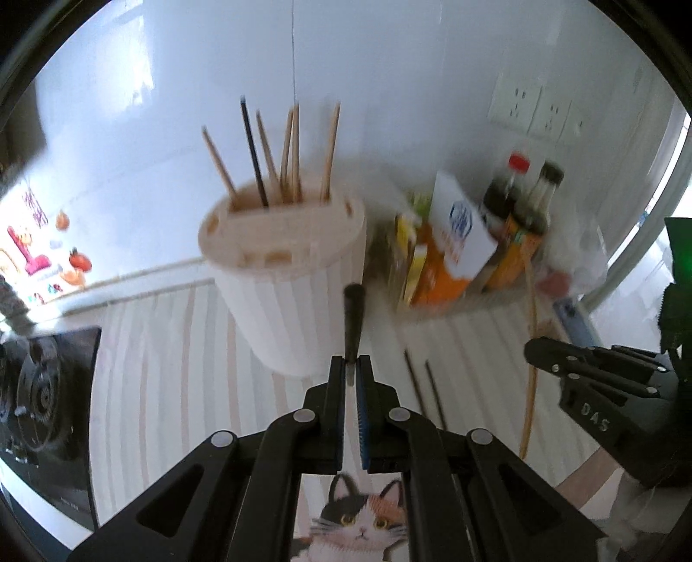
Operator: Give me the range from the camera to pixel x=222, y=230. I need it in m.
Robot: Around 0.200 meters.
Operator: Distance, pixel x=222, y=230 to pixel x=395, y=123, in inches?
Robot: I'd say 9.7 inches.
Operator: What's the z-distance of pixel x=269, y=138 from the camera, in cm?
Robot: It's 26.8 centimeters away.
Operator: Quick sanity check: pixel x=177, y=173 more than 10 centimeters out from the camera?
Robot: Yes
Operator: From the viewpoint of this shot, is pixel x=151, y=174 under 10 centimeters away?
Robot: No
